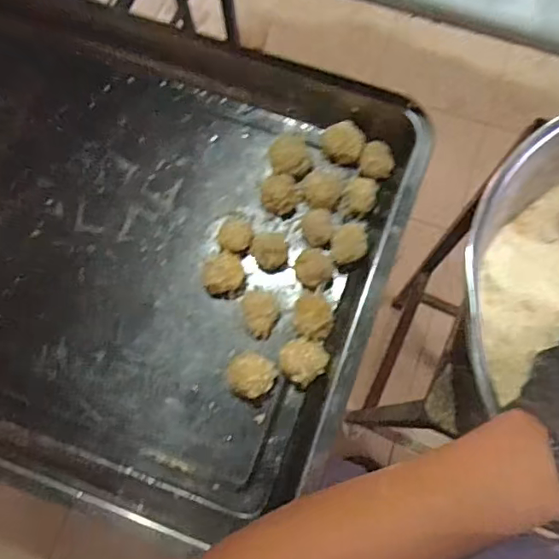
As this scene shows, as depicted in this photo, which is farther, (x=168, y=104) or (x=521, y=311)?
(x=168, y=104)

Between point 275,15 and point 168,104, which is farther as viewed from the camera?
point 275,15

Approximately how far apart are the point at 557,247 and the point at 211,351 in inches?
11.24

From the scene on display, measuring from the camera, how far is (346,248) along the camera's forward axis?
0.440 metres

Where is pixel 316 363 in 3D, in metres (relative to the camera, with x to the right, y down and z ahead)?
(0.029, 0.066, 0.415)

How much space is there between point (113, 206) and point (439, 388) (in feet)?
1.062

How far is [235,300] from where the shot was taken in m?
0.458

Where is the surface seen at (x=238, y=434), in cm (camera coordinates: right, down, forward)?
(-3.3, 12.4, 42.6)

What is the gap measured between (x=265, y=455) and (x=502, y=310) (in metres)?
0.210

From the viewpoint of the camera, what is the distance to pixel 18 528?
129.2 cm

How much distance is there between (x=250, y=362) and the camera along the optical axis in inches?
16.27

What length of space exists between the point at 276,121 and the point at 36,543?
1255mm

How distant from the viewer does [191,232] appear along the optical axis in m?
0.473

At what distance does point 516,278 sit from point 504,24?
6.89 inches

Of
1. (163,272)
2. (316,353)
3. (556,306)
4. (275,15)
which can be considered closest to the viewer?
(556,306)

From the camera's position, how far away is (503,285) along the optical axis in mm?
386

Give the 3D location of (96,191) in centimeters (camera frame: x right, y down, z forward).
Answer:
(-16.5, -7.9, 48.8)

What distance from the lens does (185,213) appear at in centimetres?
47.8

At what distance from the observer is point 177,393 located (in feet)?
1.444

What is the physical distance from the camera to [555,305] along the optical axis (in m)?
0.373

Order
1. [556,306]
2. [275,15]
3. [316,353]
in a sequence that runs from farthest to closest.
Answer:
[275,15] → [316,353] → [556,306]

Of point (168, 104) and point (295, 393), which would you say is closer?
point (295, 393)

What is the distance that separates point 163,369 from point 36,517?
1.117 m
